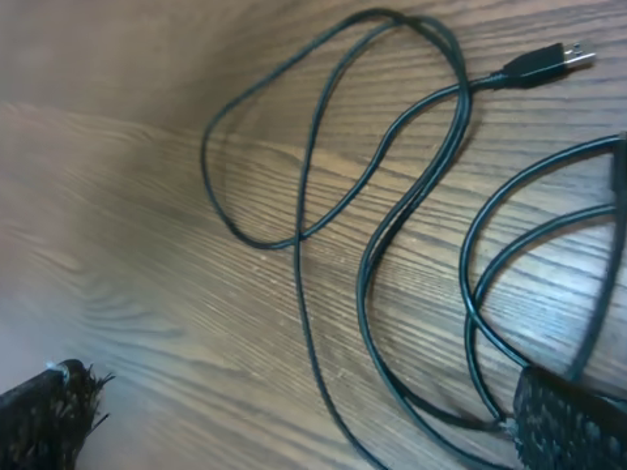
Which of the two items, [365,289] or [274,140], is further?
[274,140]

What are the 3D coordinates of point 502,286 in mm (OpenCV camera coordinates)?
(95, 26, 213)

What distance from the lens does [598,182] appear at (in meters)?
0.20

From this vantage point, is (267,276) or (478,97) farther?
(267,276)

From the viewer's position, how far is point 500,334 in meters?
0.21

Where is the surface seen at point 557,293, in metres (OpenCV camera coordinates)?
(0.115, 0.027, 0.199)

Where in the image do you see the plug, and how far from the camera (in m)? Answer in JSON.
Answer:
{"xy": [546, 59], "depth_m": 0.213}

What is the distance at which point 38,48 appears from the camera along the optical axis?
655 mm

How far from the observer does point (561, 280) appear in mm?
198

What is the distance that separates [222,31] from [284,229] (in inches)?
8.39

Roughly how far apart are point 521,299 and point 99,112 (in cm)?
48.7

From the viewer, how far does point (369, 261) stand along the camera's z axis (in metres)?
0.26

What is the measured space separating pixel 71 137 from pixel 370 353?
481mm

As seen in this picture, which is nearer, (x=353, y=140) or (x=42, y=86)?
(x=353, y=140)

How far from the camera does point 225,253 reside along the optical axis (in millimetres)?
330

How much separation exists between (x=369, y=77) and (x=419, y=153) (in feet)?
0.23

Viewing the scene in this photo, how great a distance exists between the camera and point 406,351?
0.767 feet

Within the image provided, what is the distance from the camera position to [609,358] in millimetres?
183
